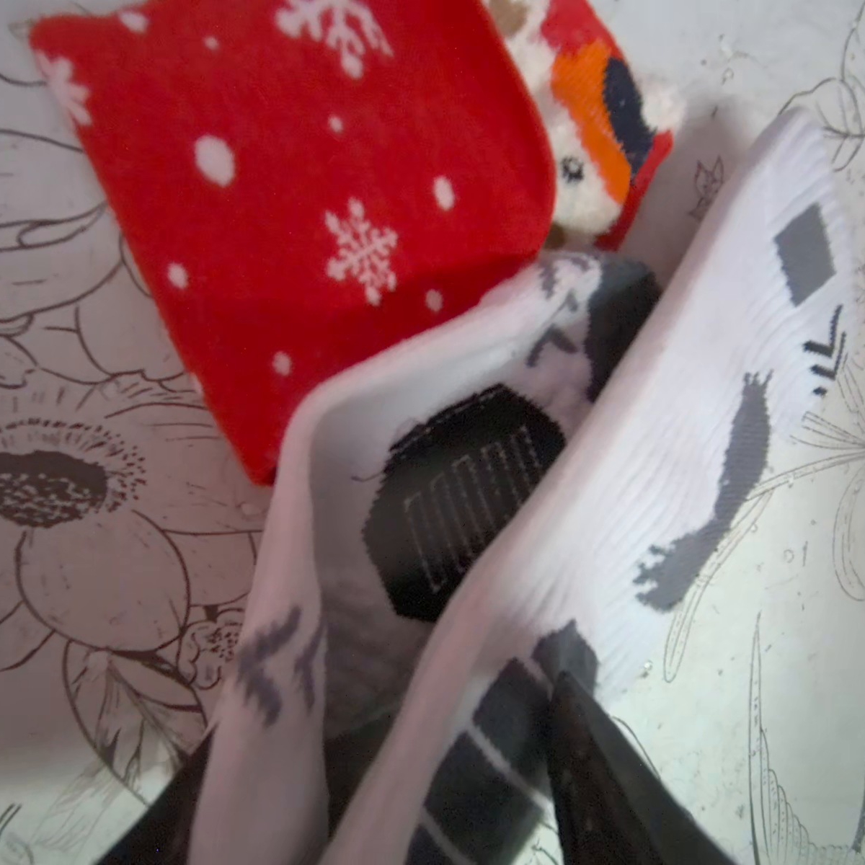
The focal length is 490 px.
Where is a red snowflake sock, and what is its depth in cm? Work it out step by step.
Position in the image: (315, 145)
Opposite edges: (136, 260), (518, 75)
Size in pixels = √((518 - 136)² + (260 - 75)²) = 424 px
Real size ≈ 8.2 cm
Depth = focal length × real size / size in pixels = 490 × 8.2 / 424 = 9.5 cm
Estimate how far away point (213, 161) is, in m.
0.088
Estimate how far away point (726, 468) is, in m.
0.110
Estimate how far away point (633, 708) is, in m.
0.147
